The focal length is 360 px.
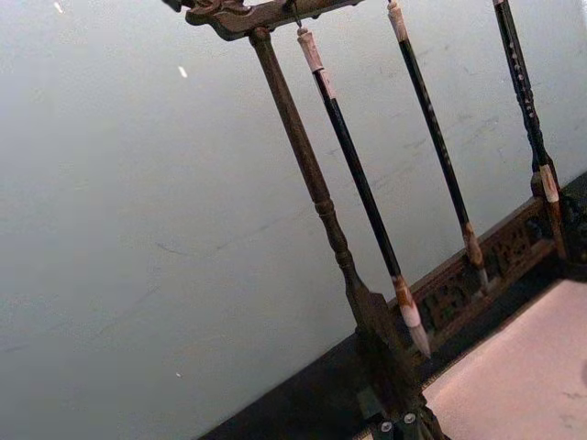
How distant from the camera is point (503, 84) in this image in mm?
470

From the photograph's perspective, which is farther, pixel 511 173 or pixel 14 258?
pixel 511 173

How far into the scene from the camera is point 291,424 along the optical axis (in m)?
0.31

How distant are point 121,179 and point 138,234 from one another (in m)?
0.05

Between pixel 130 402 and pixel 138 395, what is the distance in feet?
0.03

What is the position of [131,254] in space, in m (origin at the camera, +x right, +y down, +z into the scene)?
(-0.157, 0.038, 0.347)

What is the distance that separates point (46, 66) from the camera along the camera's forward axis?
0.30 meters

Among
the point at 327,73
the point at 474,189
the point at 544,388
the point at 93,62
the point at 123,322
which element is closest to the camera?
the point at 544,388

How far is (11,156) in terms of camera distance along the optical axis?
0.30m

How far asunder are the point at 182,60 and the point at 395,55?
0.24 metres

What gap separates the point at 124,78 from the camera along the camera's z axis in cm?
32.3

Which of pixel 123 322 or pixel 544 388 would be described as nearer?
pixel 544 388

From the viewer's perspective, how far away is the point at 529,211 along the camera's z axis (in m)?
0.29

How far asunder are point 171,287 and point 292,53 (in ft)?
0.88

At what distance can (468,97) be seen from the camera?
1.491 feet

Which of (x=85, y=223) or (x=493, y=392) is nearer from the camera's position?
(x=493, y=392)

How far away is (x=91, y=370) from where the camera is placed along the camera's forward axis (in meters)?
0.35

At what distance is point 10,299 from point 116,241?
100 mm

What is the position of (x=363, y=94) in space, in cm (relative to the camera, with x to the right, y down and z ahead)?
(7.7, -13.4, 40.5)

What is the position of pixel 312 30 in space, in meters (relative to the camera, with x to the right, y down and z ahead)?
(0.018, -0.192, 0.375)

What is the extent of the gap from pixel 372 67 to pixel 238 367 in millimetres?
367

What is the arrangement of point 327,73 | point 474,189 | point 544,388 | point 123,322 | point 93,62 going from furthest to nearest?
point 474,189, point 327,73, point 123,322, point 93,62, point 544,388

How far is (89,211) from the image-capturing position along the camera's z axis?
329mm
